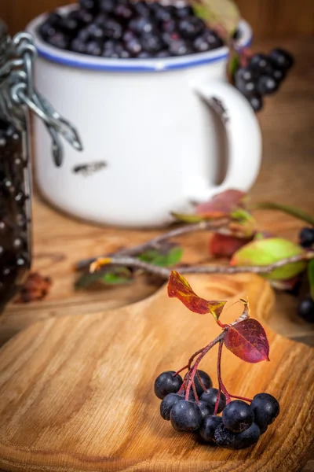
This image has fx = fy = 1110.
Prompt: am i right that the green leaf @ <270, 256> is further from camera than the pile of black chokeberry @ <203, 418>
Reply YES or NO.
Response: YES

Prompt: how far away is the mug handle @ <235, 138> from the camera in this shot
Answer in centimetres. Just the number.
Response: 48.7

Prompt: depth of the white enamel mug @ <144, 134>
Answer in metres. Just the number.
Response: 0.487

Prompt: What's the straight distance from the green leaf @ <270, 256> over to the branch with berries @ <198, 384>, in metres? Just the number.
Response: 0.095

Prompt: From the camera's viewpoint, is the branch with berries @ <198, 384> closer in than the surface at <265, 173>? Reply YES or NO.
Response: YES

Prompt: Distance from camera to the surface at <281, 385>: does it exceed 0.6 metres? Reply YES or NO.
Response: NO

